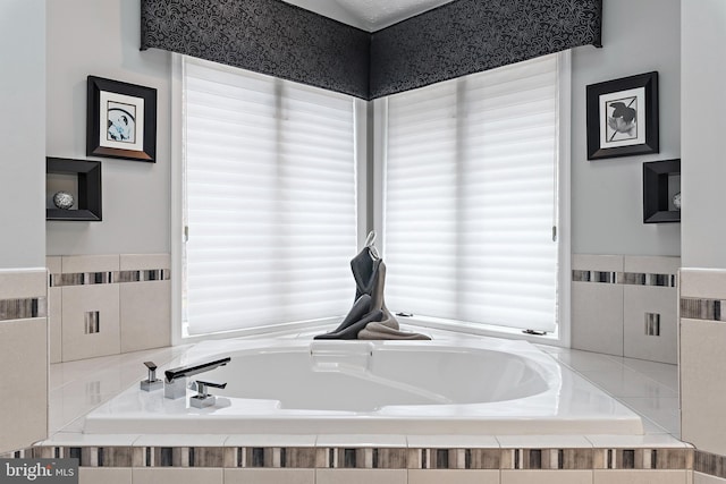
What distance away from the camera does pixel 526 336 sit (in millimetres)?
2783

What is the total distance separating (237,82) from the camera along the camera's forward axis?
2.96 m

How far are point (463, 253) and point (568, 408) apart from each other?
61.7 inches

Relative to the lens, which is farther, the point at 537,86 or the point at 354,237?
the point at 354,237

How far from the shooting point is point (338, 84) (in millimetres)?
3352

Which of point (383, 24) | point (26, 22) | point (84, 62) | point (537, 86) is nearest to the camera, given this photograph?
point (26, 22)

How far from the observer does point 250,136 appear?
118 inches

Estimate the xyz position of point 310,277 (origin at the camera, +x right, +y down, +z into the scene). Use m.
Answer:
(-0.32, 0.21, 3.30)

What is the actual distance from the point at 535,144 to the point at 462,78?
64 cm

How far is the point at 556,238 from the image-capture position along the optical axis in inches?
106

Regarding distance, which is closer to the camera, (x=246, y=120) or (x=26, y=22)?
(x=26, y=22)

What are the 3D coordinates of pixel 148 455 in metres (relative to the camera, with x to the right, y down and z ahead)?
(-0.56, 0.56, 1.42)

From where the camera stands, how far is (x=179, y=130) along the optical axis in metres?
2.67

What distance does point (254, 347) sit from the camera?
97.2 inches

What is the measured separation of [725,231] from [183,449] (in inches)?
61.1

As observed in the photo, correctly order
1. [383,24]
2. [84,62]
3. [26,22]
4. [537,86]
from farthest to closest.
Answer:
[383,24] → [537,86] → [84,62] → [26,22]

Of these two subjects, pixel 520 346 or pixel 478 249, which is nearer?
pixel 520 346

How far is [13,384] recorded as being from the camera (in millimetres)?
1436

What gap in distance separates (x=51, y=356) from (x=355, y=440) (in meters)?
1.53

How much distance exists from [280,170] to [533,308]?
1.60 meters

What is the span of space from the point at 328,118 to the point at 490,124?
3.35 ft

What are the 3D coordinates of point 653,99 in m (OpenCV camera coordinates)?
(1.24, -0.61, 2.32)

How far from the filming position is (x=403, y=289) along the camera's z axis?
3426 millimetres
